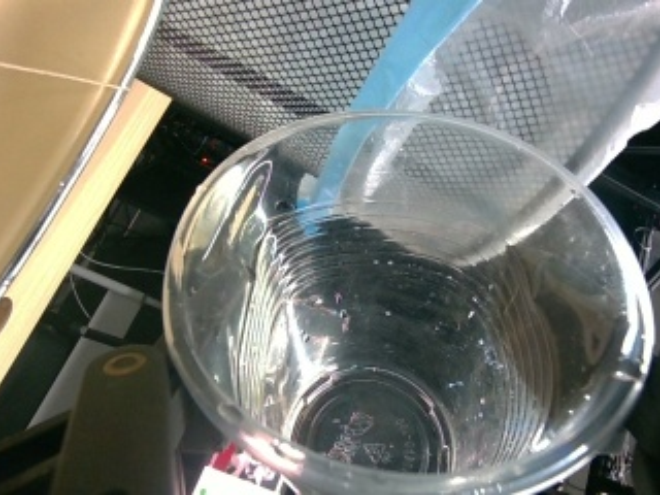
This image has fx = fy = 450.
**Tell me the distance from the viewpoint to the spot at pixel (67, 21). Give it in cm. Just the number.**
10.2

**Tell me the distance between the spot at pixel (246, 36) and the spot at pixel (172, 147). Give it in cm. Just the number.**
202.8

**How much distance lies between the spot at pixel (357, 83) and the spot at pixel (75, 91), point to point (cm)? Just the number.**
10.4

